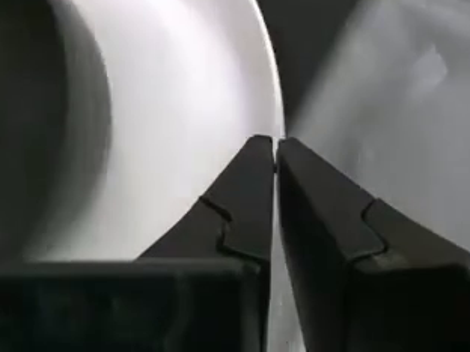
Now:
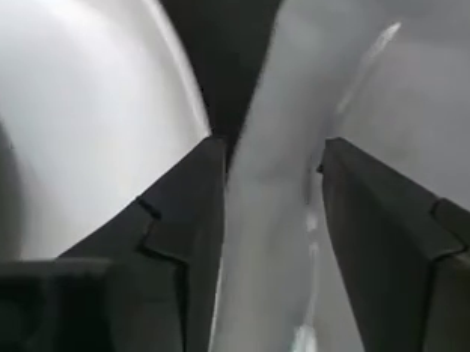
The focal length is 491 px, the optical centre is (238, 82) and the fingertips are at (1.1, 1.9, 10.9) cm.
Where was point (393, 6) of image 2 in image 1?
[441, 51]
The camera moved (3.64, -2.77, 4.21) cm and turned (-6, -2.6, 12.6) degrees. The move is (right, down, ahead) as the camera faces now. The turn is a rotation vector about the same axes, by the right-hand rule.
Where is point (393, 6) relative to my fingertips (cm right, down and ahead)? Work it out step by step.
Match in image 1: (441, 51)
Lens distortion: small
With the camera's turn undone = (441, 51) rotated by (6, 2.6, -12.6) degrees = (453, -50)
Shift in x = 453 - 393 = 60 px
Pixels from centre = 453 - 238 = 215 px
Depth = (focal length · move right - pixels from centre · move ahead) / shift = (491 · 3.64 - 215 · 4.21) / 60 = (1787.24 - 905.15) / 60 = 882.09 / 60 = 14.7 cm
Right of the camera = (x - centre x) · depth / focal length = (393 - 238) · 14.7 / 491 = 4.6 cm
Down from the camera = (y - centre y) · depth / focal length = (6 - 82) · 14.7 / 491 = -2.3 cm
Offset = (right, down, depth) - fingertips = (4.6, -2.3, 14.7) - (1.1, 1.9, 10.9) = (3.5, -4.2, 3.8) cm
Would the fingertips close on that exact spot? no
